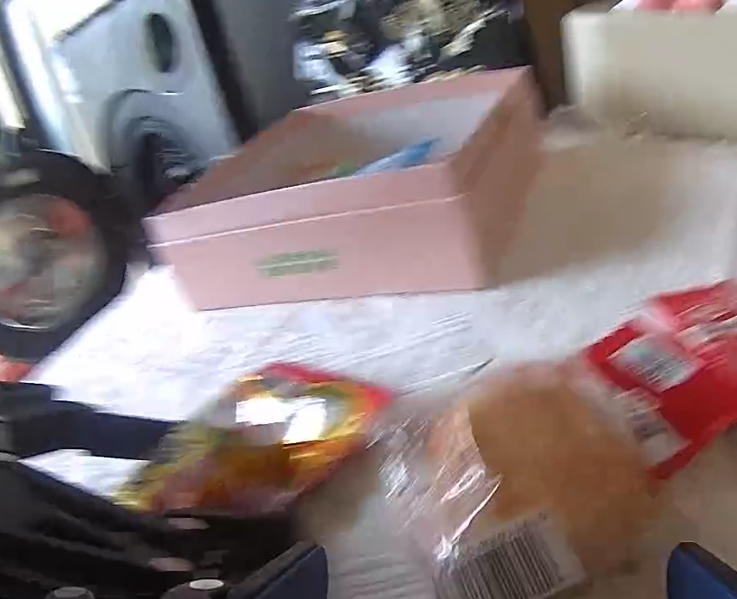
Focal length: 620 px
### Find a wrapped bun. Give the pixel, then the depth in m. Answer in JSON.
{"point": [554, 456], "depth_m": 0.148}

